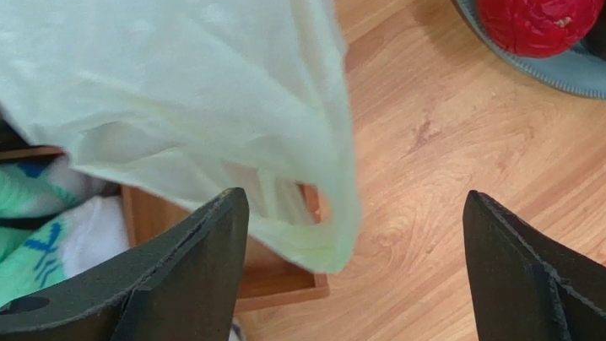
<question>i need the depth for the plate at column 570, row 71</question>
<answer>12.1 in</answer>
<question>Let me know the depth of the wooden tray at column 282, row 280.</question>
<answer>11.6 in</answer>
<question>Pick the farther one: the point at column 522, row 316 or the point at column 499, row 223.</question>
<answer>the point at column 499, row 223</answer>
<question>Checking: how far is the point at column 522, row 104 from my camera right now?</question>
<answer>12.9 in</answer>
